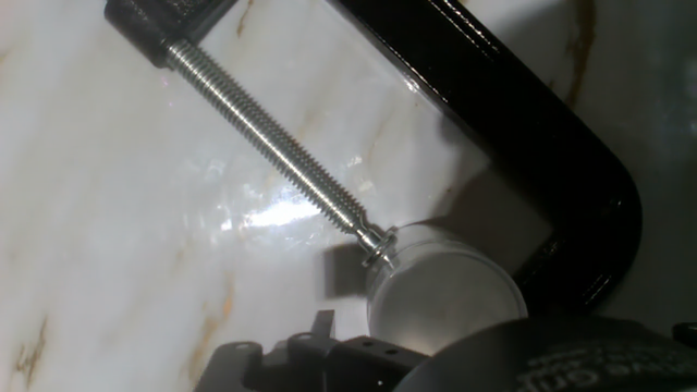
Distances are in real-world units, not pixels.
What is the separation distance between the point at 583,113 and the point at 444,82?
8.0 cm

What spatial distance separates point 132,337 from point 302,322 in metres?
0.096

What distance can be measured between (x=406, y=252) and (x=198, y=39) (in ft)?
0.526

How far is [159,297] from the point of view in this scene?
0.278 meters

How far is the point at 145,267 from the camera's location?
27.7 cm

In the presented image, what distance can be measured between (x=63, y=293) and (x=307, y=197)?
0.481ft

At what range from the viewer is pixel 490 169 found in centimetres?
27.5

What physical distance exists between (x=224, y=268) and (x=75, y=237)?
0.084 m

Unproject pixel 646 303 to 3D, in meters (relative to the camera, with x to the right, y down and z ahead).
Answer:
(0.162, 0.058, 0.275)

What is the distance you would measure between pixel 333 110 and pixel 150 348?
169 mm

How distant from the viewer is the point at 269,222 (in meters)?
0.277

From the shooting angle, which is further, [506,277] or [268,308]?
[268,308]

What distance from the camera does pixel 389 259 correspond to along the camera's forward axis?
0.756 feet

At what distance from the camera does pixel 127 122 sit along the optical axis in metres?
0.273

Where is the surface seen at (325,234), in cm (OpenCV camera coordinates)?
(-1.7, 2.0, 27.8)

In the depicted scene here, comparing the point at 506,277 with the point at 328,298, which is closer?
the point at 506,277

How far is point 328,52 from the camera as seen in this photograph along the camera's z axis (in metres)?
0.272

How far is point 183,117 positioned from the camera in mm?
273

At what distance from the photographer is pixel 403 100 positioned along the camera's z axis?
273 millimetres

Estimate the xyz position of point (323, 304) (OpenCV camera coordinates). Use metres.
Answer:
(-0.018, 0.060, 0.280)
